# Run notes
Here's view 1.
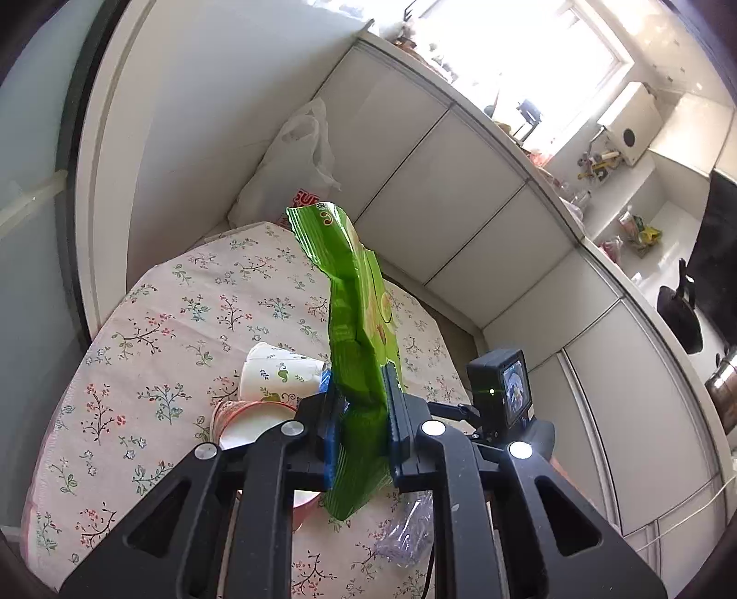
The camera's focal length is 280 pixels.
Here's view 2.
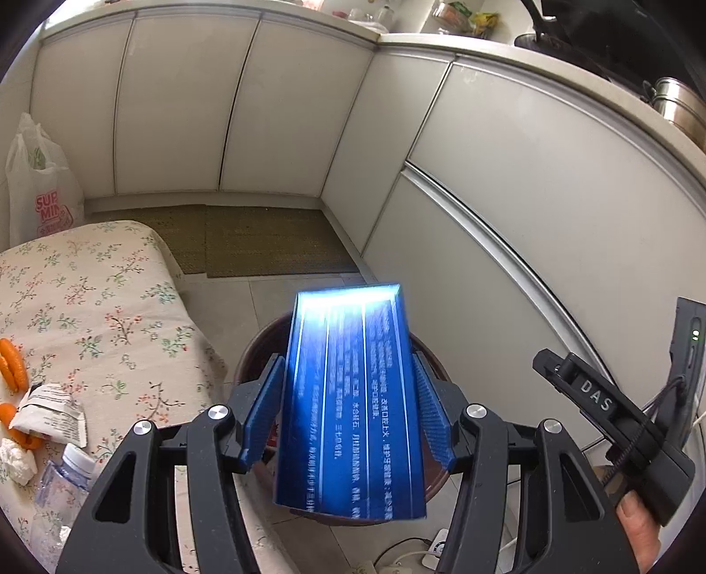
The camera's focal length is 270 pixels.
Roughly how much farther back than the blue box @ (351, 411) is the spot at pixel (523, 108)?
approximately 226 millimeters
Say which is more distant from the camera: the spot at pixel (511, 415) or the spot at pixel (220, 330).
the spot at pixel (220, 330)
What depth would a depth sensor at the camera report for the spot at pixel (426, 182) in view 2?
approximately 574 millimeters
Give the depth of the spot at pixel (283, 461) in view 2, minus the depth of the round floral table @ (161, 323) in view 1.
-173 millimeters
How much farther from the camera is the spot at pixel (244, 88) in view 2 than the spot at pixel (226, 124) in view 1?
169 millimeters
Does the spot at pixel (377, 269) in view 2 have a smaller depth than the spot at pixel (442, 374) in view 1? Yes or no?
no
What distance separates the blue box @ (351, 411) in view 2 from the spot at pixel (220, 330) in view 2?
approximately 565 millimeters
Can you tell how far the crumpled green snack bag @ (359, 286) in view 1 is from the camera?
approximately 90 millimeters
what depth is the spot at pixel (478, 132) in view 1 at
approximately 804 millimeters
